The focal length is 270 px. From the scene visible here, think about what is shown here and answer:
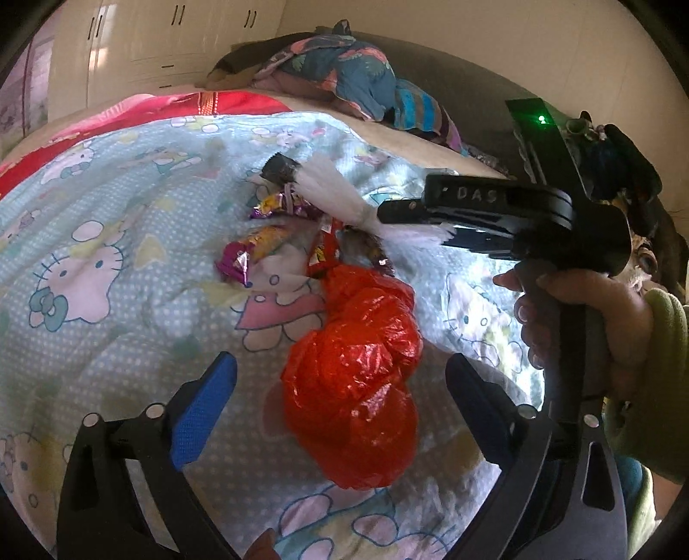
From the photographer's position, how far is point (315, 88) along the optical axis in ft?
3.331

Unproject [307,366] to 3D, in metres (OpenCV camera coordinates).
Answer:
(-0.013, 0.031, 0.095)

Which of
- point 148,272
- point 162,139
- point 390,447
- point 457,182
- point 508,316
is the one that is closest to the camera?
point 390,447

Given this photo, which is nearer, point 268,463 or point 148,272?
point 268,463

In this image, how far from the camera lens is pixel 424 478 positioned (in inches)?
4.28

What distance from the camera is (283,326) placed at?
14.8cm

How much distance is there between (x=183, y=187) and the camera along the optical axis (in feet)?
0.657

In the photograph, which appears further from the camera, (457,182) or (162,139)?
(162,139)

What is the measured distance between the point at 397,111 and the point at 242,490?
1.231 metres

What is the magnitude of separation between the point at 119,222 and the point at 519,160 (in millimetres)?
1734

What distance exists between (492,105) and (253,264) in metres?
1.728

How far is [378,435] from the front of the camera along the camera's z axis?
83 mm

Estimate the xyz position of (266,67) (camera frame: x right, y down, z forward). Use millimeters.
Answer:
(-403, -1148, 1015)

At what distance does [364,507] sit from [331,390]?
0.069 metres

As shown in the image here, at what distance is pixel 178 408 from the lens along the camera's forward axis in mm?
65

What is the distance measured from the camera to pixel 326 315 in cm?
15.4

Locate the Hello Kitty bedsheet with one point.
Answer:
[108, 224]

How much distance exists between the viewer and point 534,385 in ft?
0.684
